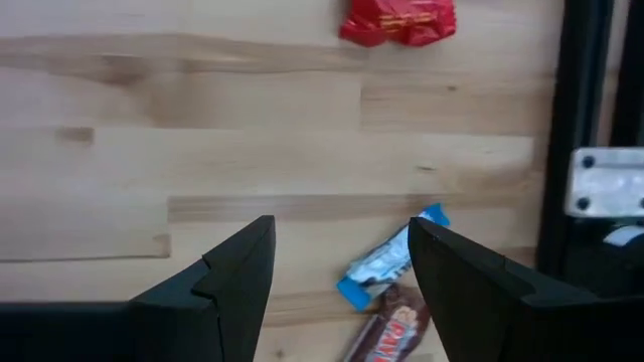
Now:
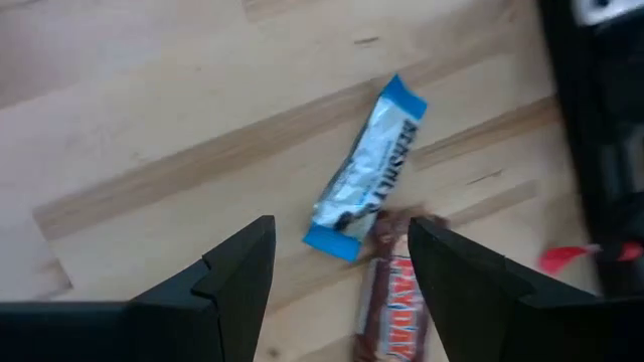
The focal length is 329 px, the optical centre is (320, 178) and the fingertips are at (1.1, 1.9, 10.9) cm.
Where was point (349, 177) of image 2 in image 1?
[383, 255]
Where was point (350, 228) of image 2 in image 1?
[370, 288]
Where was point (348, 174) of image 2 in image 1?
[383, 252]
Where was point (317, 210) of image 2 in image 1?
[352, 267]
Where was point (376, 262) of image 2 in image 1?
[376, 317]
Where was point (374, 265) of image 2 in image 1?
[374, 319]
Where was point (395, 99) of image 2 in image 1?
[432, 215]
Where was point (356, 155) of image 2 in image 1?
[393, 241]
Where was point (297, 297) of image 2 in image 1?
[309, 321]
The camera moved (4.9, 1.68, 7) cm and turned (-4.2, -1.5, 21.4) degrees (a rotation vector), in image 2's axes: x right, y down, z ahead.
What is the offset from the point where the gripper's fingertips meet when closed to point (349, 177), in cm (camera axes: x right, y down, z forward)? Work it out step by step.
Match in image 1: (383, 255)
Lens distortion: small
With the camera's turn undone = (383, 255) rotated by (4.2, 1.5, -21.4) degrees = (410, 201)
Disparity in x = 410 - 349 = 61 px
Pixels from centre = 410 - 320 = 90 px
Depth = (focal length × move right - pixels from centre × move ahead) / disparity = (329 × 4.9 - 90 × 7) / 61 = (1612.1 - 630) / 61 = 982.1 / 61 = 16.1 cm
Right of the camera = (x - centre x) × depth / focal length = (349 - 320) × 16.1 / 329 = 1.4 cm
Down from the camera = (y - centre y) × depth / focal length = (177 - 178) × 16.1 / 329 = 0.0 cm
From the fingertips = (right, down, depth) - fingertips = (1.4, 0.0, 16.1) - (1.1, 1.9, 10.9) = (0.3, -1.9, 5.2) cm
If I closed now, would that point be between the fingertips? no
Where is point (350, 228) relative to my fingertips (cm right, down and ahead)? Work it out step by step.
Match in image 1: (370, 288)
Lens distortion: small
With the camera's turn undone = (370, 288) rotated by (4.2, 1.5, -21.4) degrees = (409, 236)
Disparity in x = 409 - 350 = 59 px
Pixels from centre = 409 - 320 = 89 px
Depth = (focal length × move right - pixels from centre × move ahead) / disparity = (329 × 4.9 - 89 × 7) / 59 = (1612.1 - 623) / 59 = 989.1 / 59 = 16.8 cm
Right of the camera = (x - centre x) × depth / focal length = (350 - 320) × 16.8 / 329 = 1.5 cm
Down from the camera = (y - centre y) × depth / focal length = (228 - 178) × 16.8 / 329 = 2.6 cm
From the fingertips = (right, down, depth) - fingertips = (1.5, 2.6, 16.8) - (1.1, 1.9, 10.9) = (0.4, 0.7, 5.9) cm
If I closed now, would that point be between the fingertips? no
